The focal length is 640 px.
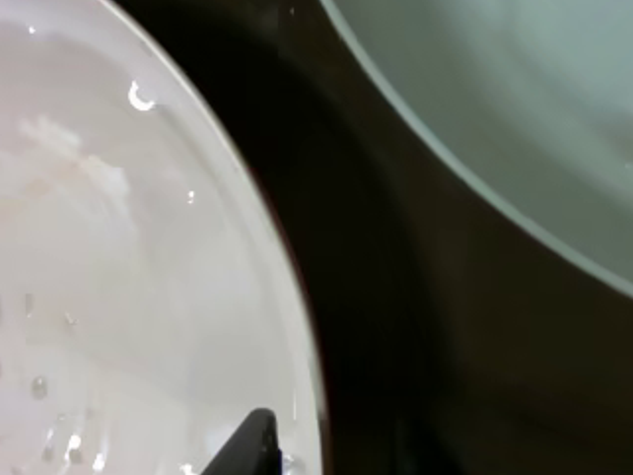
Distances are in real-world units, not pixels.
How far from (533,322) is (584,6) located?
5.0 centimetres

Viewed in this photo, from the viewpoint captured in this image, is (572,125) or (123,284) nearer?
(572,125)

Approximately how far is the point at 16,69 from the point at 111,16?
2.7 cm

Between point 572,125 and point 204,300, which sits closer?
point 572,125

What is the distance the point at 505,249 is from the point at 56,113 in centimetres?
8.6

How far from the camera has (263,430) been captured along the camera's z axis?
0.086 metres

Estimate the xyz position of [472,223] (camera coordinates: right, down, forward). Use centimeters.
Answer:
(2.6, -0.2, 10.6)

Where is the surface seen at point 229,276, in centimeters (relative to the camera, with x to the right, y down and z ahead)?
(-1.5, 0.7, 11.3)

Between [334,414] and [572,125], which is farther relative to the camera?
[334,414]

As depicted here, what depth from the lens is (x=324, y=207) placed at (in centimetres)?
11.5

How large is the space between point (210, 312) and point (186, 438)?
0.083ft

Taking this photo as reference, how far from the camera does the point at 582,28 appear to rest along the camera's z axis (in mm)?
92

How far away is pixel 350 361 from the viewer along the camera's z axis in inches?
4.59

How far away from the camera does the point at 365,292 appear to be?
0.374ft

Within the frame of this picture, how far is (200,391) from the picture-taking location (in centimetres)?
11.9

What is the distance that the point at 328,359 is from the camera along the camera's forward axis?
0.387ft

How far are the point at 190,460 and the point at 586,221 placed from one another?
0.271 feet

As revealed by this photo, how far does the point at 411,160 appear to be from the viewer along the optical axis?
109mm

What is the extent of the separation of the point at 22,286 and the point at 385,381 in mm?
75

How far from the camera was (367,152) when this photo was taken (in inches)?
4.38

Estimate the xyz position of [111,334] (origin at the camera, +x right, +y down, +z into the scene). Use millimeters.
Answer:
(-39, 18, 125)
